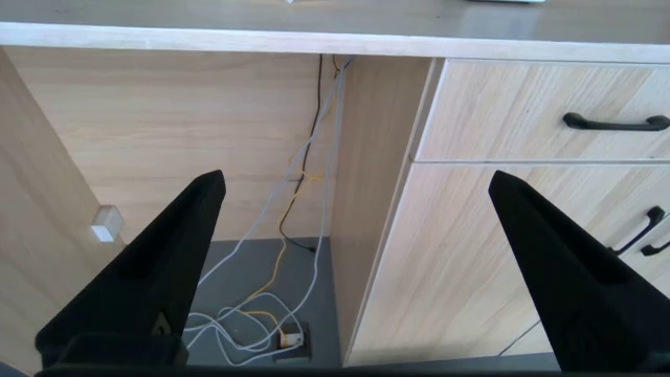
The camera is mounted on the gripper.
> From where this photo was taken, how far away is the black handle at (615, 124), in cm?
37.8 cm
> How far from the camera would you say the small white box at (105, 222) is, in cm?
101.9 cm
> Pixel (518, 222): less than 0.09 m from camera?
no
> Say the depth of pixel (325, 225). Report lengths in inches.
47.8 in
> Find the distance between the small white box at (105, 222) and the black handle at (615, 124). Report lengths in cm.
116.6 cm
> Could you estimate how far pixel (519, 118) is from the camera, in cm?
37.1 cm
